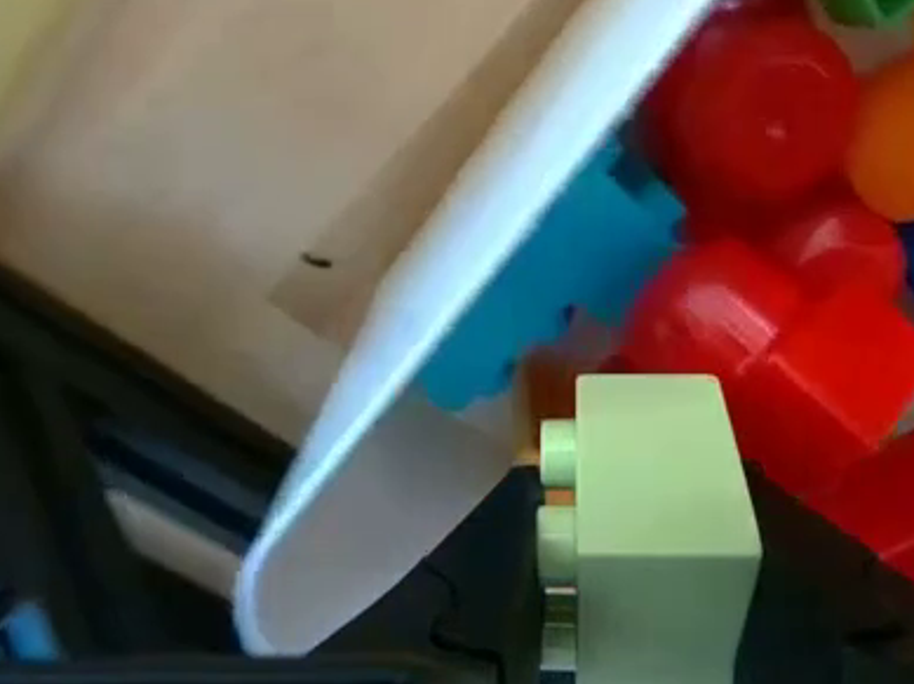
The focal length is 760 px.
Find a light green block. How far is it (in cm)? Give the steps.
Pixel: (668, 532)
Endpoints: (577, 558), (757, 533)
Apparent span = sqrt((757 - 577)^2 + (558 - 533)^2) = 182 px
Real span ≈ 1.9 cm
Distance = focal length * real span / apparent span = 760 * 1.9 / 182 = 7.9 cm
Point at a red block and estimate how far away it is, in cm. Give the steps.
Pixel: (818, 363)
Endpoints: (669, 263), (887, 434)
Apparent span = sqrt((887 - 669)^2 + (434 - 263)^2) = 277 px
Real span ≈ 3.9 cm
Distance = focal length * real span / apparent span = 760 * 3.9 / 277 = 10.7 cm
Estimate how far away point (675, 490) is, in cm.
8.4
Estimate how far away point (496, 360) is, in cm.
13.4
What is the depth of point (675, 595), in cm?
8.0
